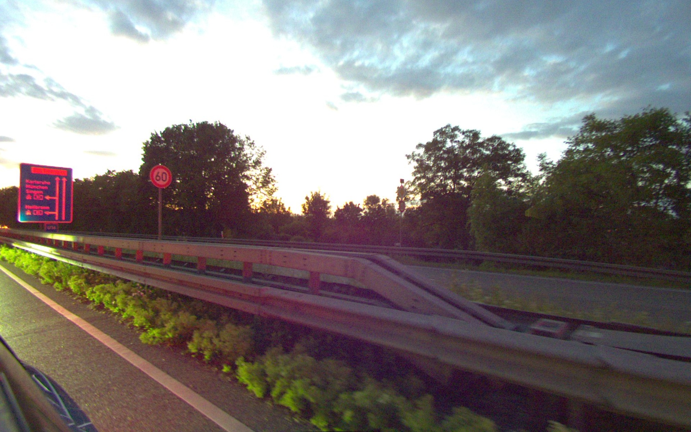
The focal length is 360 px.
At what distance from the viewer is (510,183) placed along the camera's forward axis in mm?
32035

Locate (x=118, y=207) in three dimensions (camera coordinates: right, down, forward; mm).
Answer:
(-30372, -956, 49318)

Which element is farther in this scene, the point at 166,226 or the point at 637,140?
the point at 166,226

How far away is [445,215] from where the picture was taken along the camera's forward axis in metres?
31.7

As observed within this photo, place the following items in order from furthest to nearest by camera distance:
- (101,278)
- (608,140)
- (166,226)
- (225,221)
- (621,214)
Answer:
1. (166,226)
2. (225,221)
3. (621,214)
4. (608,140)
5. (101,278)

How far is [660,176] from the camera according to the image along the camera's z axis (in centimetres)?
1256

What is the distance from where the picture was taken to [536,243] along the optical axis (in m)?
16.6

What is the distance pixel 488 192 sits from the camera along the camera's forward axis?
19072 mm

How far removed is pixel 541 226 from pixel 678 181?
5.38 metres

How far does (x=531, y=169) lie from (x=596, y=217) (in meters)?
17.8

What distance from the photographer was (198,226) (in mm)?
35527

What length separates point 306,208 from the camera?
136ft

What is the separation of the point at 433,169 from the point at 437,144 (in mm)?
2472

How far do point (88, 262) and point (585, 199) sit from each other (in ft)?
61.3

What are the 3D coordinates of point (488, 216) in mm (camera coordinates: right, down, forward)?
(7929, 66, 19221)

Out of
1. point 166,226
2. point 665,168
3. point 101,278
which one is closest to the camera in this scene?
point 101,278

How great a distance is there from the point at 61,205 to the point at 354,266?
18593 millimetres

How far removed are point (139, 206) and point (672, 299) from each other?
45.4 metres

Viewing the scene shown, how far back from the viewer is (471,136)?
107 feet

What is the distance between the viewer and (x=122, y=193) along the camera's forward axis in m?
48.8

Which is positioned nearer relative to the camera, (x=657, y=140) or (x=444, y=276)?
(x=444, y=276)

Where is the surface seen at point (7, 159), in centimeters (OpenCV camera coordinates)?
(-1833, -298, 1981)

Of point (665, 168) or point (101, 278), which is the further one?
point (665, 168)
